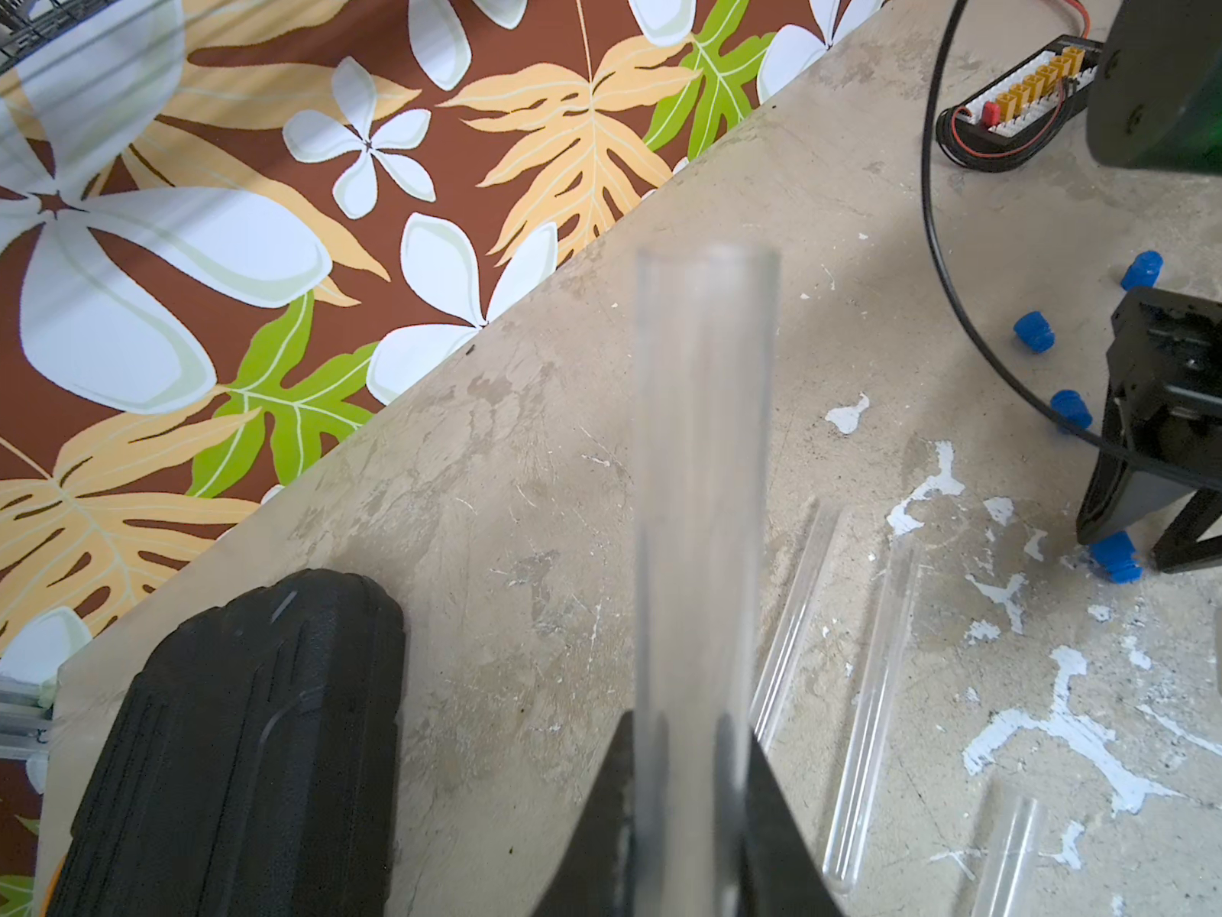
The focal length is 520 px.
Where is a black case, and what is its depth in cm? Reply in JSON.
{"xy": [239, 797], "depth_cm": 23.7}
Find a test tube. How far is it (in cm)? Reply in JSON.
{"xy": [687, 769], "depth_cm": 7.6}
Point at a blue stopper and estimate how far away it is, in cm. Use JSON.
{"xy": [1146, 262], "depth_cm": 30.6}
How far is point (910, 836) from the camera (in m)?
0.218
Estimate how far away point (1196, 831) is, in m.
0.196
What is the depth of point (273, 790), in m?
0.236
